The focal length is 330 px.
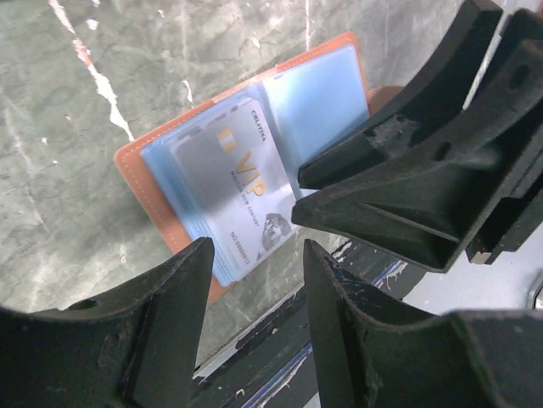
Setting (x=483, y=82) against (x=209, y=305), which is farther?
(x=209, y=305)

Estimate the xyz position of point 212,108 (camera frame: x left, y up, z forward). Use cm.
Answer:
(3.0, 5.1, 17.2)

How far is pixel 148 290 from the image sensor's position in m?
0.084

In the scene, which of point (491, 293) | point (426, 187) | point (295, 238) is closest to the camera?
point (426, 187)

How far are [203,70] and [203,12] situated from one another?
27 millimetres

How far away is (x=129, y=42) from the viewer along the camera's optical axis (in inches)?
5.74

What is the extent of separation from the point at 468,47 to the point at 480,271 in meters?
0.423

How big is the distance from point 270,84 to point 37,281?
15.2 centimetres

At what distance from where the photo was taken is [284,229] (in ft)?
0.700

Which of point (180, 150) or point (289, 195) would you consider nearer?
point (180, 150)

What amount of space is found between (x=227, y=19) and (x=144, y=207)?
0.345 ft

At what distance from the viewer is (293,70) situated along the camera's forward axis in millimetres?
192

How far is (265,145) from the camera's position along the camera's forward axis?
188 mm

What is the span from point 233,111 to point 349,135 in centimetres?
6.5

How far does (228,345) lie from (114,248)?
0.353 feet

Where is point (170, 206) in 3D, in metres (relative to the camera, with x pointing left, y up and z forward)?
(0.053, 0.000, 0.176)

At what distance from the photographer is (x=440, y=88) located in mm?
158

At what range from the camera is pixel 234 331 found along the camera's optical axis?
0.746ft

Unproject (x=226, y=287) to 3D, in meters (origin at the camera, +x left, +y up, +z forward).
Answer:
(0.028, -0.051, 0.208)

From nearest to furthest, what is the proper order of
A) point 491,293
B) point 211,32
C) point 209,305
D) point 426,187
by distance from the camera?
point 426,187 < point 211,32 < point 209,305 < point 491,293

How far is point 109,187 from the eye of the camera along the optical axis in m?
0.157

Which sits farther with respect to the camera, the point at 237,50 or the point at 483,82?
the point at 237,50

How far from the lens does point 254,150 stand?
18.4 cm
